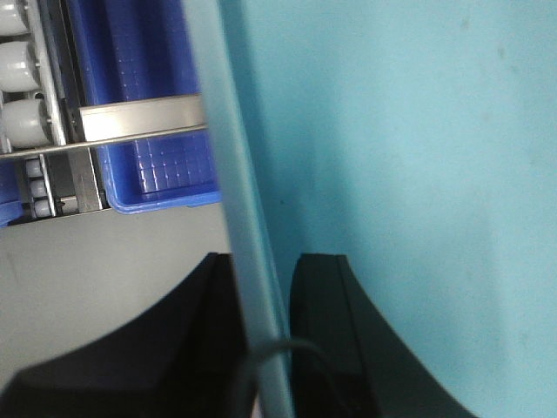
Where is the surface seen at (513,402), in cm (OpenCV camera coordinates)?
(9.6, 8.4, 16.8)

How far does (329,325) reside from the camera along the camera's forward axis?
0.266ft

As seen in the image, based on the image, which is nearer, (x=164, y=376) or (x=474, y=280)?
(x=164, y=376)

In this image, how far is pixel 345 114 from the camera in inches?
6.07

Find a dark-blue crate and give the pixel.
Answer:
(147, 87)

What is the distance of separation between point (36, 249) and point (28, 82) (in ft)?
2.529

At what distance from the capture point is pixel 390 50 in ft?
0.511

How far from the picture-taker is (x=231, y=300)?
92 mm

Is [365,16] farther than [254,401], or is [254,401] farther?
[365,16]

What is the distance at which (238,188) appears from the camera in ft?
0.297

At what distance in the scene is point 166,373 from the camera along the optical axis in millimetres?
61

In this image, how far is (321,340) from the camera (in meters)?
0.076

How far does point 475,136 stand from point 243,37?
0.307 feet

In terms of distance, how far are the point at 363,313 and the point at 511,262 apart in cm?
11.1

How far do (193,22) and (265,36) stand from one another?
65 millimetres

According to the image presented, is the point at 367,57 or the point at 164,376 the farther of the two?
the point at 367,57

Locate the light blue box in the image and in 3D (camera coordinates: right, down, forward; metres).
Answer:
(392,131), at (0.046, -0.021, 0.158)

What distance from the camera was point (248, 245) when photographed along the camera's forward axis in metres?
0.089

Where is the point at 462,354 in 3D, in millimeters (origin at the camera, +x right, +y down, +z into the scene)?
(74, 64, 165)
